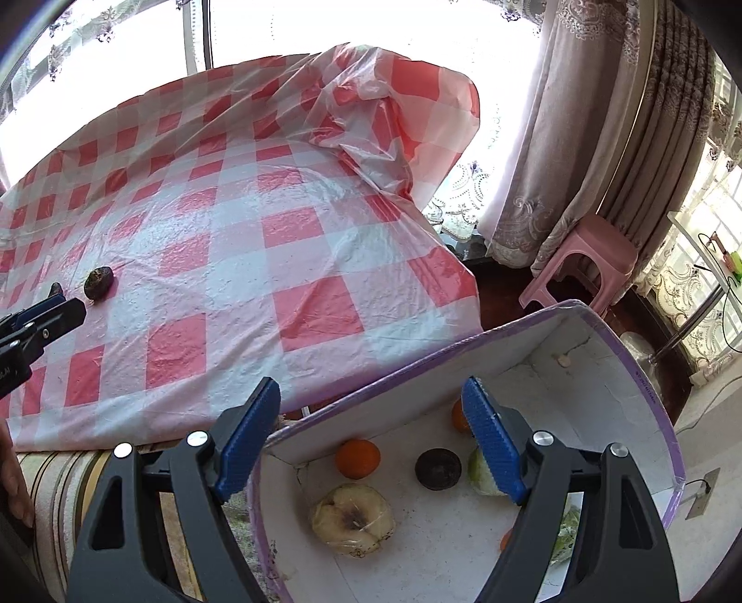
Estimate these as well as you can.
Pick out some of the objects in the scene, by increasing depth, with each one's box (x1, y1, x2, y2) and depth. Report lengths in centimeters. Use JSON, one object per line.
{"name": "green cabbage", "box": [467, 447, 505, 496], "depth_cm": 19.8}
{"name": "orange fruit", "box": [335, 439, 381, 480], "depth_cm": 20.4}
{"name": "dark purple round fruit", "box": [415, 448, 462, 491], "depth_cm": 21.0}
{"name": "orange fruit", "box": [451, 398, 472, 434], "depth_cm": 23.9}
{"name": "checkered tablecloth", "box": [0, 46, 481, 450], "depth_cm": 26.4}
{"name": "pink plastic stool", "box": [519, 214, 638, 316], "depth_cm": 69.1}

